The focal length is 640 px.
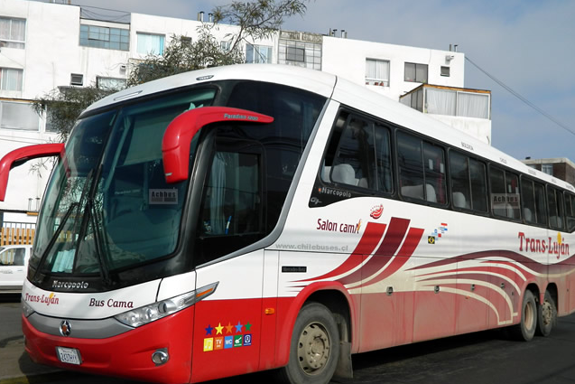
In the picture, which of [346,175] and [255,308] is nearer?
[255,308]

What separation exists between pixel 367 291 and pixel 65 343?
376cm

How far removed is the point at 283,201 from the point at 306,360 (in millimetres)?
1841

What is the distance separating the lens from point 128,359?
5.73 metres

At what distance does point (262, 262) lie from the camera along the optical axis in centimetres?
658

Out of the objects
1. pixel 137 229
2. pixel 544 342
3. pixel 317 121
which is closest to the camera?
pixel 137 229

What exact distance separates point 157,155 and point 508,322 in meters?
8.87

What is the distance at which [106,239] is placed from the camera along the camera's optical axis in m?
6.13

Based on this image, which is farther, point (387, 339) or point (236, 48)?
point (236, 48)

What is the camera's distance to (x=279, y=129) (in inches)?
272

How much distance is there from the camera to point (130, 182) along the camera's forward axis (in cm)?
626

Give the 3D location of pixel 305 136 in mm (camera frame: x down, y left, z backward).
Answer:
(-616, -202, -7218)

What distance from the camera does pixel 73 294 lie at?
20.1ft

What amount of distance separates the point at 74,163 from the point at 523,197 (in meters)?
9.73

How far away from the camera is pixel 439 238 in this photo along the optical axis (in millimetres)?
9892

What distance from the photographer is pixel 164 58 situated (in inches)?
565

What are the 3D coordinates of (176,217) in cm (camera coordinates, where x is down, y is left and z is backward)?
(23, 102, -594)

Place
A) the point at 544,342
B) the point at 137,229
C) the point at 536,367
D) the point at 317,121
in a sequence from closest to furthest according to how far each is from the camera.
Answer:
1. the point at 137,229
2. the point at 317,121
3. the point at 536,367
4. the point at 544,342

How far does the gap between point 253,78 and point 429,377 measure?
475cm

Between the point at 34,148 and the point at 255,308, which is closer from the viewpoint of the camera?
the point at 255,308

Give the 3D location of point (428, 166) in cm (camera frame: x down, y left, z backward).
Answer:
(-38, -213, -972)

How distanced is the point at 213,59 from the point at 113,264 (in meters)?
8.76

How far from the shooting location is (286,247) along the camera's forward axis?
6.86m
